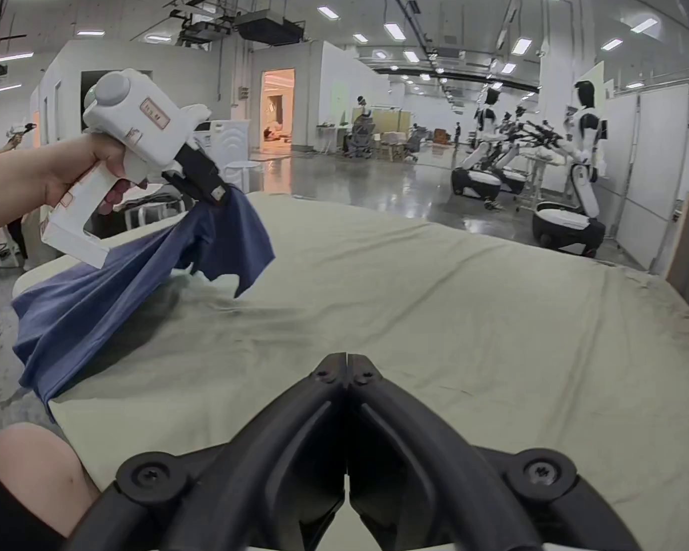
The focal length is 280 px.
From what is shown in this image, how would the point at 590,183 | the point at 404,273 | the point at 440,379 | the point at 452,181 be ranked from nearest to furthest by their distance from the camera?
the point at 440,379
the point at 404,273
the point at 590,183
the point at 452,181

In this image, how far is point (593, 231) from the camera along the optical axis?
180.6cm

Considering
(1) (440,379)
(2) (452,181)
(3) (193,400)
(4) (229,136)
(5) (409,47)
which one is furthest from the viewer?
(5) (409,47)

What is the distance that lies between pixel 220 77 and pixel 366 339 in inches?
341.38

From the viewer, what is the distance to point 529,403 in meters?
0.342

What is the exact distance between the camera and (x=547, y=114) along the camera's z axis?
4.075 m

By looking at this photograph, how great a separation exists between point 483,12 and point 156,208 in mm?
9321

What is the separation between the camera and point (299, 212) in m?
1.065

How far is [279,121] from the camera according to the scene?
7350 millimetres

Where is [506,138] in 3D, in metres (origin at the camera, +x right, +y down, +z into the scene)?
(2.127, -1.715, 3.009)

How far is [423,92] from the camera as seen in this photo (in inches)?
267.13

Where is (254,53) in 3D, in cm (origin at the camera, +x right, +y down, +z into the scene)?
(-268.2, -641.4, 627.9)

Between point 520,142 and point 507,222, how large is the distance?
2293mm

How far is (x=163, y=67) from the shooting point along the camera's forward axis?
15.476 ft

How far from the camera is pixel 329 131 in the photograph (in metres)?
6.858

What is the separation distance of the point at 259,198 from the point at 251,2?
26.835 ft

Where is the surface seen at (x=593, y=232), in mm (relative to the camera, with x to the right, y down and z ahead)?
(2150, -291, 1807)

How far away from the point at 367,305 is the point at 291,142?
7.884 meters

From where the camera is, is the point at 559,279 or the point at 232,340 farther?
the point at 559,279

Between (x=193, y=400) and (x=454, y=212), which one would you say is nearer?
(x=193, y=400)

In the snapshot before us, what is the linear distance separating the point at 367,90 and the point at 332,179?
16.880 ft

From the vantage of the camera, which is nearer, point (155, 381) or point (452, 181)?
point (155, 381)

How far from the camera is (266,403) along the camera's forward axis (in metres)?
0.344
